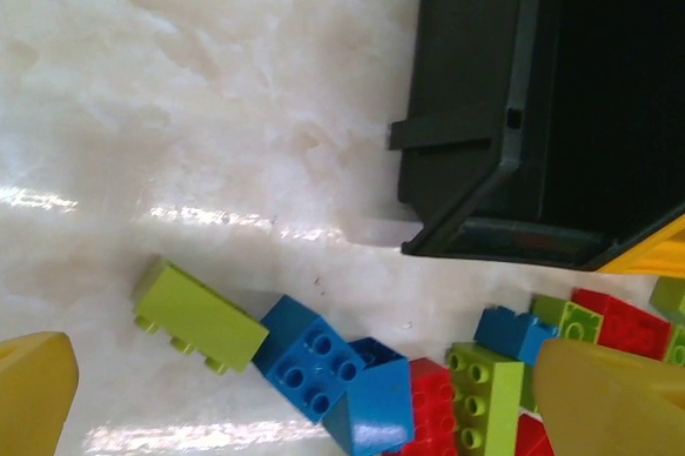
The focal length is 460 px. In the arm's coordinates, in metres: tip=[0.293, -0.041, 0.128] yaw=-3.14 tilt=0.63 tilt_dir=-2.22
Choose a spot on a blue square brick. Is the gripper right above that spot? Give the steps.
Blue square brick: at (370, 422)
Where the gripper would land: (212, 289)
Error right in the picture ≈ 0.070 m
Error up in the picture ≈ -0.061 m
Picture right, in the arm's axes = (cos(yaw), sin(yaw)) = (cos(-3.14), sin(-3.14)) = (-1.000, -0.002)
Picture up, in the arm's axes = (-sin(yaw), cos(yaw)) = (0.002, -1.000)
Move = error right × picture right + error up × picture up = 0.070 × (-1.000, -0.002) + (-0.061) × (0.002, -1.000) = (-0.070, 0.061) m
Target = tip + move = (0.293, -0.041) + (-0.070, 0.061) = (0.223, 0.020) m
Distance to move = √((-0.070)² + 0.061²) = 0.093 m
Lined up (within 0.02 m)? 0.093 ≥ 0.02, so no
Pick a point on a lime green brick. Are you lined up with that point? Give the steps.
Lime green brick: at (203, 321)
Where the gripper would land: (212, 289)
Error right in the picture ≈ -0.003 m
Error up in the picture ≈ -0.011 m
Picture right, in the arm's axes = (cos(yaw), sin(yaw)) = (cos(-3.14), sin(-3.14)) = (-1.000, -0.002)
Picture up, in the arm's axes = (-sin(yaw), cos(yaw)) = (0.002, -1.000)
Move = error right × picture right + error up × picture up = -0.003 × (-1.000, -0.002) + (-0.011) × (0.002, -1.000) = (0.003, 0.011) m
Target = tip + move = (0.293, -0.041) + (0.003, 0.011) = (0.296, -0.030) m
Distance to move = √(0.003² + 0.011²) = 0.011 m
Lined up (within 0.02 m)? 0.011 < 0.02, so yes
